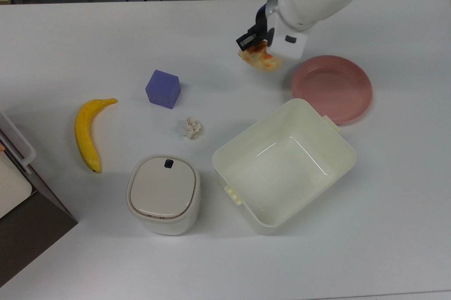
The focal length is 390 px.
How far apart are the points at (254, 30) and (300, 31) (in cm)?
11.0
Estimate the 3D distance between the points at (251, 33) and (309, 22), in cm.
14.8
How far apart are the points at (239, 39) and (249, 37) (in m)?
0.021
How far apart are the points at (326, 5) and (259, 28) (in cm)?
18.4
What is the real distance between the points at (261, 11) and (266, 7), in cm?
3.7
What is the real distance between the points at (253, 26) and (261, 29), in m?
0.053
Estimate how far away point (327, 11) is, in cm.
59.9
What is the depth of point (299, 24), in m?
0.655
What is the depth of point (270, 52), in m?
0.685
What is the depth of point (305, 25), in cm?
66.1
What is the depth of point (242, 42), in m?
0.779
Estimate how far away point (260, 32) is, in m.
0.747
